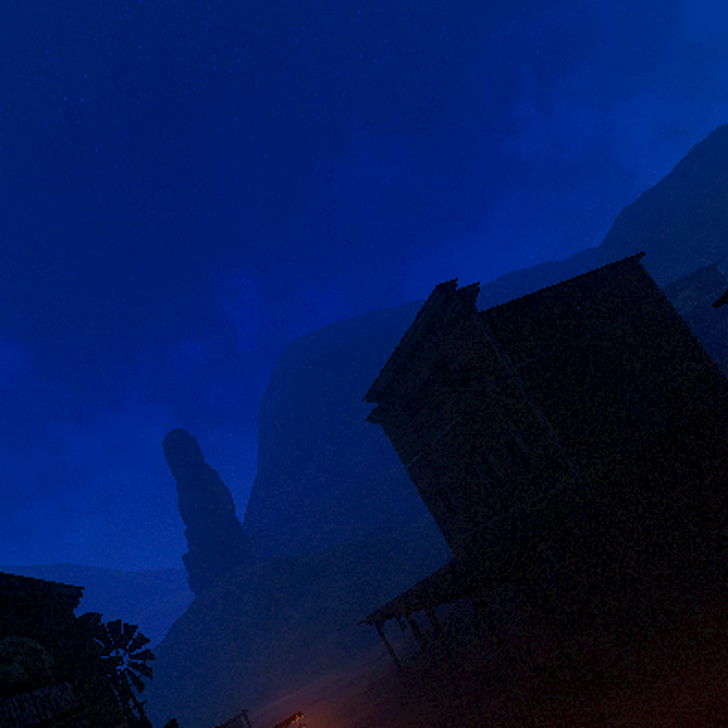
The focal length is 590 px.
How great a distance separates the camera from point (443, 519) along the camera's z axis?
86.0ft

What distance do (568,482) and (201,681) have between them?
6151cm

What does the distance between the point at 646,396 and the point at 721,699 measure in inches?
605

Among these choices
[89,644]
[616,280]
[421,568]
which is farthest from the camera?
[421,568]

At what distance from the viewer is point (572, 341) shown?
68.3 ft

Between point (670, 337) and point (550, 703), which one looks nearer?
point (550, 703)

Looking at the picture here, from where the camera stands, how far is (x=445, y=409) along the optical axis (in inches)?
921

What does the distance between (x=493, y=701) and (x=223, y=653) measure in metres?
55.2

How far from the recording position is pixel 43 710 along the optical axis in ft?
35.6

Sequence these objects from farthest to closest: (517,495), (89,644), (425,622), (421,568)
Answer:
(421,568) > (425,622) > (517,495) > (89,644)

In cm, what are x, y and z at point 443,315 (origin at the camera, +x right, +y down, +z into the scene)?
(285, -158, 2159)

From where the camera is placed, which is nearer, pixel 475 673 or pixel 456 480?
pixel 475 673

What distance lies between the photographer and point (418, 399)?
24976 millimetres

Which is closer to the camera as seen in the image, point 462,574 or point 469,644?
point 462,574

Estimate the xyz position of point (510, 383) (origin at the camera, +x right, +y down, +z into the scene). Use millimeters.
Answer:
(4816, 780, 19702)

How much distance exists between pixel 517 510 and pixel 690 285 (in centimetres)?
4026

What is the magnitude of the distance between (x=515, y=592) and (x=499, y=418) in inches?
308

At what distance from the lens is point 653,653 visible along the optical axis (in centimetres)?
1512

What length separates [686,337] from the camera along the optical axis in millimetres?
22515

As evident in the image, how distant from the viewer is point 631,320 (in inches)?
870

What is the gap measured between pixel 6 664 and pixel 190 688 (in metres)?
64.1

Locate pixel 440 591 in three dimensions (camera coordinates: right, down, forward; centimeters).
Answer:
(271, 815, 2017)

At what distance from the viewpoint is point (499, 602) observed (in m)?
24.6
